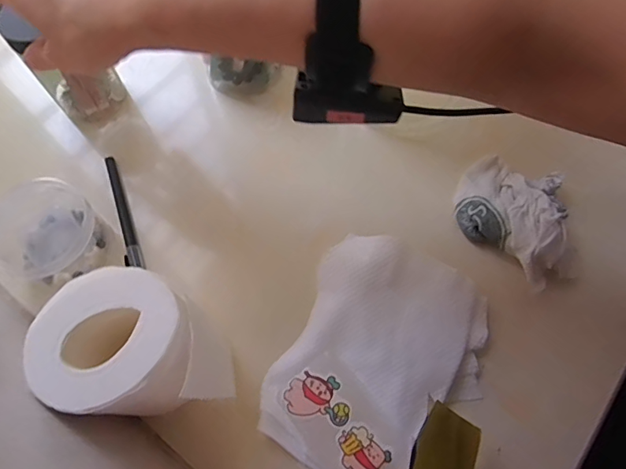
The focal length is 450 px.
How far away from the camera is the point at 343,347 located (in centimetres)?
33.2

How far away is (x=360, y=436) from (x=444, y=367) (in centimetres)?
8.0

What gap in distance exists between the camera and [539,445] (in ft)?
1.066

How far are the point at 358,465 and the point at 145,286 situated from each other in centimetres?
17.7

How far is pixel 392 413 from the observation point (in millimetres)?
318

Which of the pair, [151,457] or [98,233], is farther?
[98,233]

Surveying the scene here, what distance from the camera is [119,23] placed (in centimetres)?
24.3

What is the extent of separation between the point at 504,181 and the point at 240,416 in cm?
29.2

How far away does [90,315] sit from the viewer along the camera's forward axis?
25.9 centimetres

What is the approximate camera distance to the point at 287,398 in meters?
0.311

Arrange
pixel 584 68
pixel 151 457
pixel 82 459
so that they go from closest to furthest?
1. pixel 584 68
2. pixel 82 459
3. pixel 151 457

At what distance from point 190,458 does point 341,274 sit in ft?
0.566

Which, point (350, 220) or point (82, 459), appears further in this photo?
point (350, 220)

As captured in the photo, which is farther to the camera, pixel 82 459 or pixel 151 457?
pixel 151 457

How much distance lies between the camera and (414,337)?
1.080 feet

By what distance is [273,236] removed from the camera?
1.393 ft

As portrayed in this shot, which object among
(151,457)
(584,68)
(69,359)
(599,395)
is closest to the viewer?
(584,68)

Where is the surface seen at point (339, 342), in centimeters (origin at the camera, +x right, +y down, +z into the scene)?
(1.9, 8.0, 33.4)

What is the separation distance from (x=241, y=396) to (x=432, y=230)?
0.212m

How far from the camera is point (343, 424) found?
11.72 inches

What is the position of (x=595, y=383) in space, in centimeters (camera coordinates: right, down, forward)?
(21.3, 11.2, 33.9)

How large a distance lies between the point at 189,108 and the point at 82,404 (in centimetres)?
29.6

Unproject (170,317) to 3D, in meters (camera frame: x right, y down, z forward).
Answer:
(-0.082, 0.048, 0.258)
